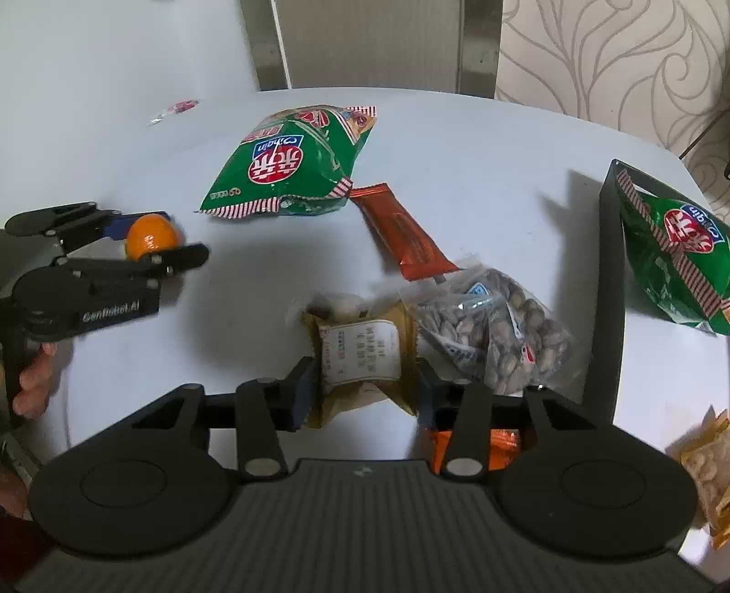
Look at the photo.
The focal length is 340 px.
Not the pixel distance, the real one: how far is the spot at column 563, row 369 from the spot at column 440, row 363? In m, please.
0.087 meters.
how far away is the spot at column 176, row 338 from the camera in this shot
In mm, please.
239 millimeters.
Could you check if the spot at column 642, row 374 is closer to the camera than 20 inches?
Yes.
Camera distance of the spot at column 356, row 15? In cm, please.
37.0 centimeters.
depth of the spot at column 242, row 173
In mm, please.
228 millimeters.
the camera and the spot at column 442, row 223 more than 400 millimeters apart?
No.
